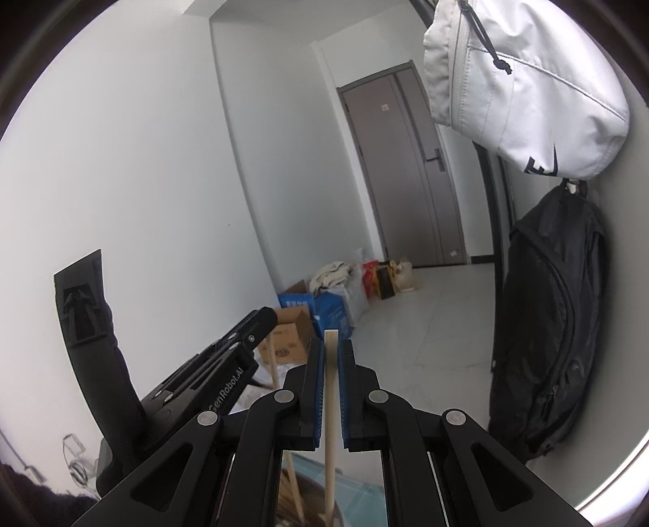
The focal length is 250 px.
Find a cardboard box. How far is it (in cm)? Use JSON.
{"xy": [327, 311], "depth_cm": 136.3}
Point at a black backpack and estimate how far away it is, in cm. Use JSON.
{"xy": [521, 408], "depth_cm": 25.5}
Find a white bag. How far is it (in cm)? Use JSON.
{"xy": [497, 110], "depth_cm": 15.4}
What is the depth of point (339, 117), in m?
2.132
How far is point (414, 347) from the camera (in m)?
1.240
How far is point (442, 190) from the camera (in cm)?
200.3
